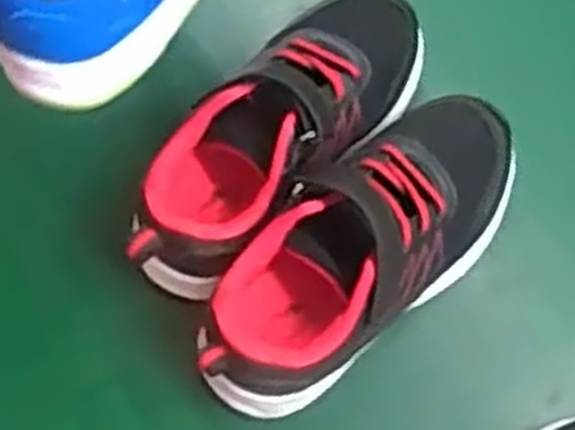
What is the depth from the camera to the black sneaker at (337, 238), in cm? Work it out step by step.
Edges: (202, 379), (506, 121)
Real span across the line of sight ≈ 19.6 cm
Span in the image = √((506 - 202)² + (379 - 121)²) = 399 px
Focal length ≈ 1030 px
Distance from the camera = focal length · real span / span in the image = 1030 · 19.6 / 399 = 50.6 cm
